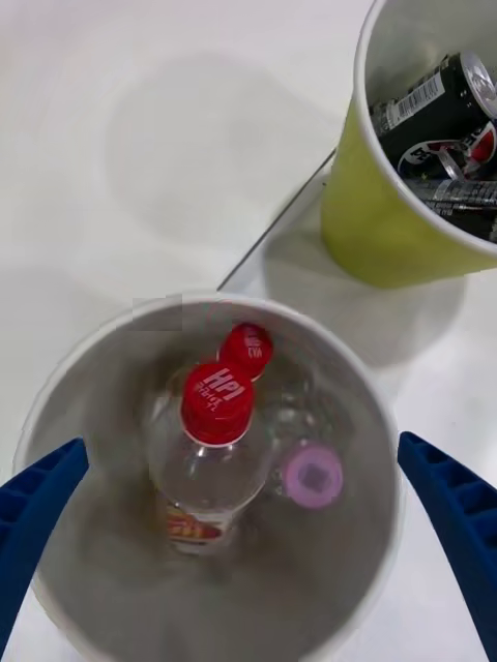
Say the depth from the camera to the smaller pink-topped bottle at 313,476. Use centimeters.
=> 18.8 cm, roughly.
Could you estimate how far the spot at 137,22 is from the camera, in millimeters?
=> Looks like 450 mm.
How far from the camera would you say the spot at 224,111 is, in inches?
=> About 17.4 in.
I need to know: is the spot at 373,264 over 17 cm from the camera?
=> yes
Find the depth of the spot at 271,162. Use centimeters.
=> I'd estimate 43.7 cm.
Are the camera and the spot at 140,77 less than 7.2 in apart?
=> no
